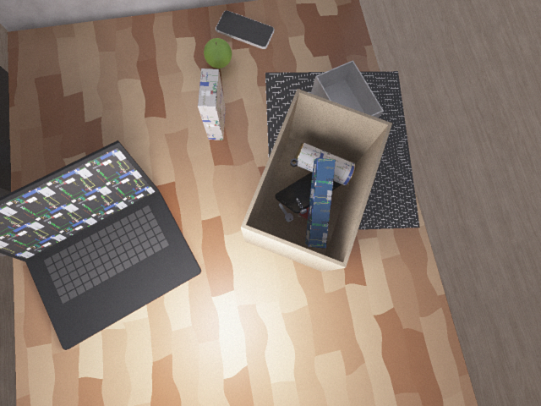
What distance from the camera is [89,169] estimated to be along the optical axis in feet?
2.174

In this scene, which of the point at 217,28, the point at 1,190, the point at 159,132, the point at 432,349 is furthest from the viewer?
the point at 1,190

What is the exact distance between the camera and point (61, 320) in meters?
0.760

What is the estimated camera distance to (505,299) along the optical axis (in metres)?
1.625

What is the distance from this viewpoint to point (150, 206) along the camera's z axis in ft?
2.713

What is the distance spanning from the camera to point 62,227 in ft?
2.491

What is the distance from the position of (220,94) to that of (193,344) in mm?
572

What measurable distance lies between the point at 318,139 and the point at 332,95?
16.7 cm

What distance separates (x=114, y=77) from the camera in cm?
91.5

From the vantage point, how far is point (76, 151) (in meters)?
0.863

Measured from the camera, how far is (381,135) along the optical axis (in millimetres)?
696

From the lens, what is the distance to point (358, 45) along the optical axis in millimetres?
969

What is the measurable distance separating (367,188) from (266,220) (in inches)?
11.14

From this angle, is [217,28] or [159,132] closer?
[159,132]

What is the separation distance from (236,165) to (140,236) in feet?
0.946

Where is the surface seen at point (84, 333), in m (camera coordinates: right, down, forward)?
(-0.413, 0.289, 0.756)

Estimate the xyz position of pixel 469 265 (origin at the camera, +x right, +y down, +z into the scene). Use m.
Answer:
(0.966, 0.301, 1.656)

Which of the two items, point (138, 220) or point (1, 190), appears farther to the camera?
point (1, 190)

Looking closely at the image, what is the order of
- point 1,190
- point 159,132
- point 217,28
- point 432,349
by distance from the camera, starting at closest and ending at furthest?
1. point 432,349
2. point 159,132
3. point 217,28
4. point 1,190

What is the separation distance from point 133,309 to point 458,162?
169.5 centimetres

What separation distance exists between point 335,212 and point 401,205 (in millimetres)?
174

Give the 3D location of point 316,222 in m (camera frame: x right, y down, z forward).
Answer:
(0.096, 0.041, 0.711)

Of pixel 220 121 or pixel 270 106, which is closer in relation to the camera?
pixel 220 121
